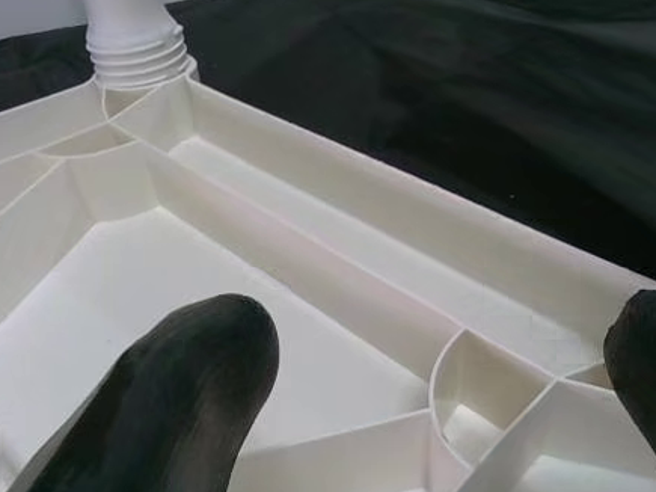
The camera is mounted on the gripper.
* **the point at (281, 281) distance from viewpoint:** 217 millimeters.
* **the point at (367, 251) distance from viewpoint:** 227 millimeters.
* **the point at (133, 83) distance from viewpoint:** 296 millimeters.
* **the point at (276, 269) distance from viewpoint:** 219 millimeters.
